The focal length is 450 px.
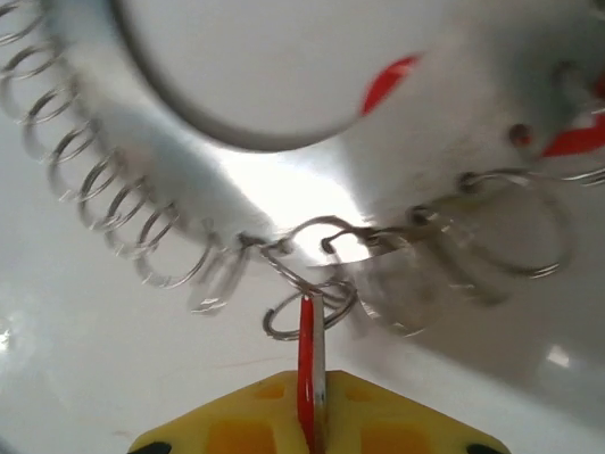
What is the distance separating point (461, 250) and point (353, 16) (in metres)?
0.053

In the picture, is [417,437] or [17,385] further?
[17,385]

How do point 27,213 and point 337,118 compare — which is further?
point 27,213

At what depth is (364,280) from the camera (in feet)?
0.346

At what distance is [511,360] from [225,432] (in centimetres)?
6.2

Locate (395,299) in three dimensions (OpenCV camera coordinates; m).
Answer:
(0.022, 0.017, 0.103)

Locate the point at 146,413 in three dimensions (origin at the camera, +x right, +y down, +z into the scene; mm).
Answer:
(-57, 68, 163)

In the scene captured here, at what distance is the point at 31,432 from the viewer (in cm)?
21.0

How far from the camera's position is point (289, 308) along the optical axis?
118mm

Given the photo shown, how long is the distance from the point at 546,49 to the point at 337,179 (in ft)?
0.152

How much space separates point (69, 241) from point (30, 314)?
5.0 centimetres

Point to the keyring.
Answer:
[159, 229]

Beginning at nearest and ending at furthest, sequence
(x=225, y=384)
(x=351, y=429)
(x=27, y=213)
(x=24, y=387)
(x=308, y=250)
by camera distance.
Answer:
(x=351, y=429) → (x=308, y=250) → (x=225, y=384) → (x=27, y=213) → (x=24, y=387)

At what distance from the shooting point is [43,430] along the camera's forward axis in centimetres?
20.4

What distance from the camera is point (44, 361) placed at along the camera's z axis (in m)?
0.185

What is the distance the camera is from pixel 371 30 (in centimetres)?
8.9

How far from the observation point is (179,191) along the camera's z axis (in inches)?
4.88

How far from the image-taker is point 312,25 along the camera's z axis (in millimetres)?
94

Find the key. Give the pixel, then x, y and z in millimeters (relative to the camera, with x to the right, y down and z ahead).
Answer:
(307, 348), at (1, 19, 71)
